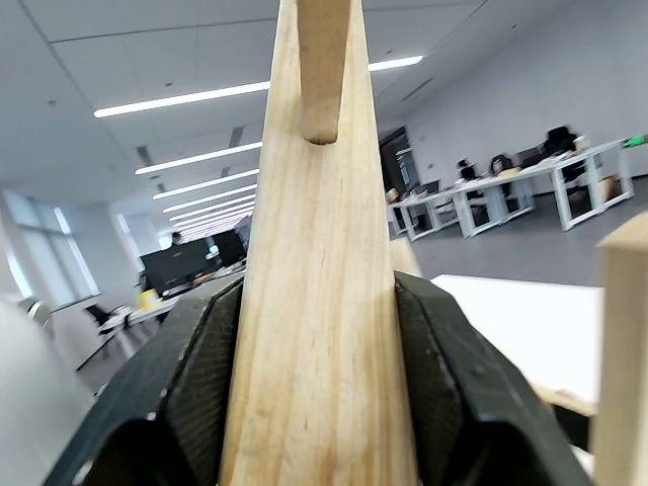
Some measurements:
The camera sees point (418, 291) at a depth of 72 millimetres.
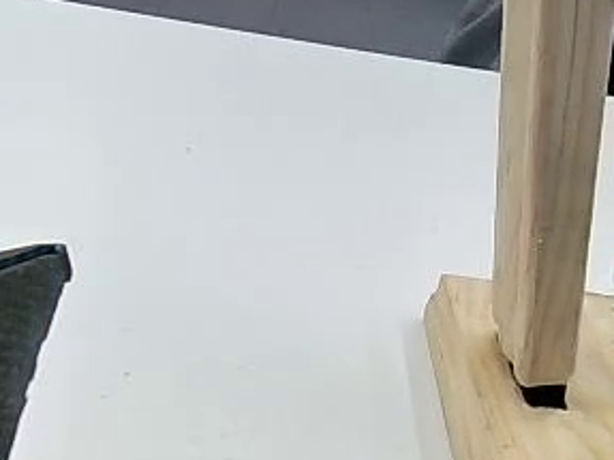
The camera sees point (478, 437) at a depth of 203 millimetres.
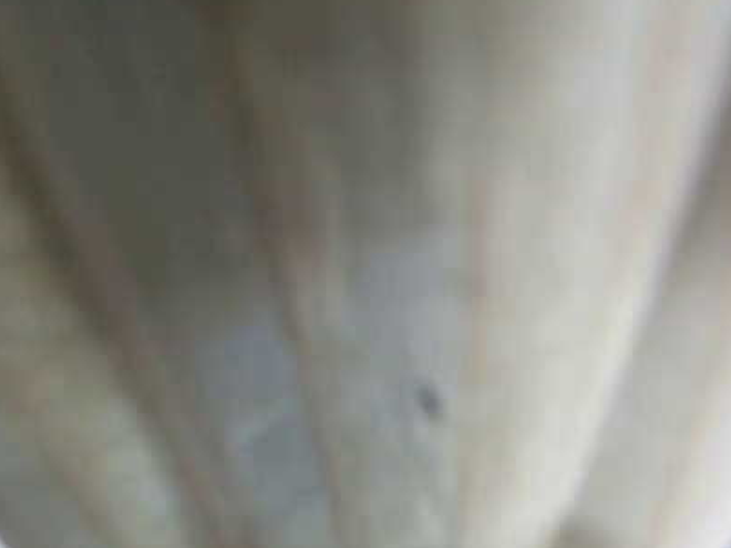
The camera sees point (547, 0) at a depth of 55 millimetres.
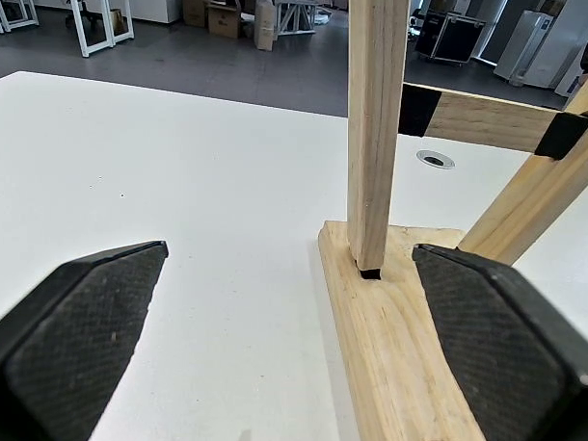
The camera sees point (142, 248) at a depth of 88 millimetres.
